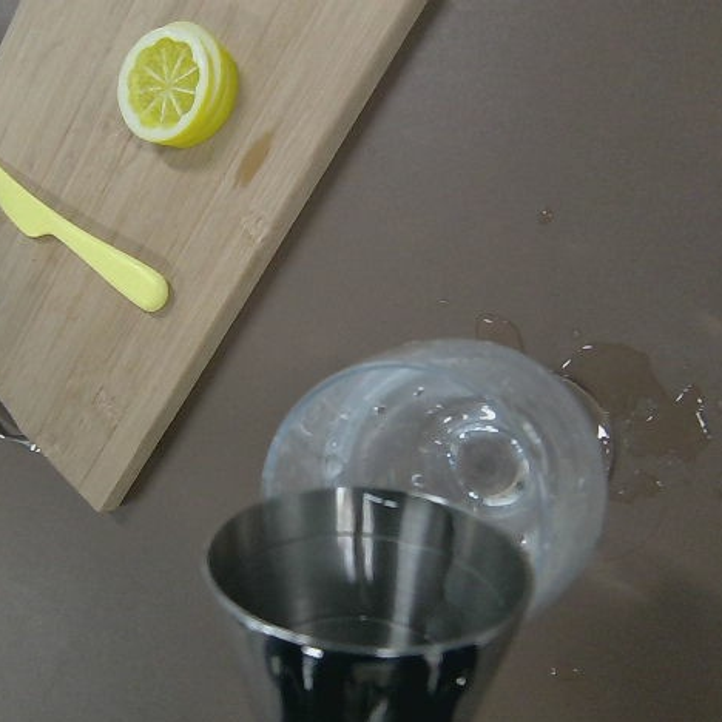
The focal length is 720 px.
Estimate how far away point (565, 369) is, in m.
0.32
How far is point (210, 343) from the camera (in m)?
0.39
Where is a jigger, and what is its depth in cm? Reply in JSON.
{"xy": [375, 602], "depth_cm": 17.8}
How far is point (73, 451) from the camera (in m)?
0.42
